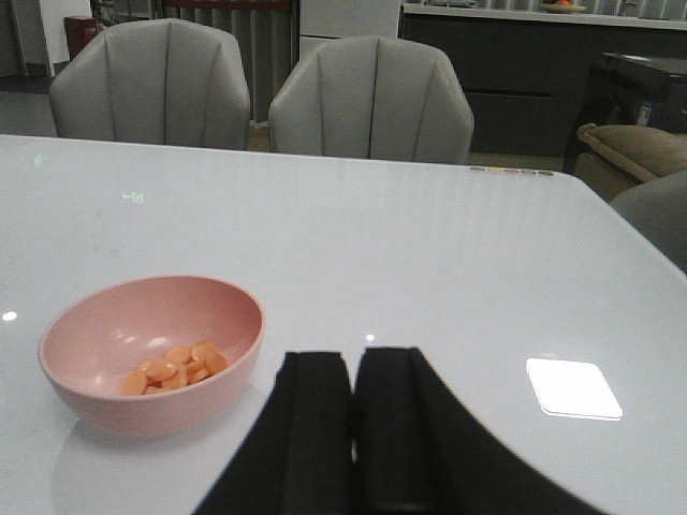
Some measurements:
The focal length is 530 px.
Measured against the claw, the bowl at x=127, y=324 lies left.
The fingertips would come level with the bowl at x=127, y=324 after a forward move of 22.7 centimetres.
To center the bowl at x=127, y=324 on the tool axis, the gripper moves 15.3 centimetres left and 11.0 centimetres down.
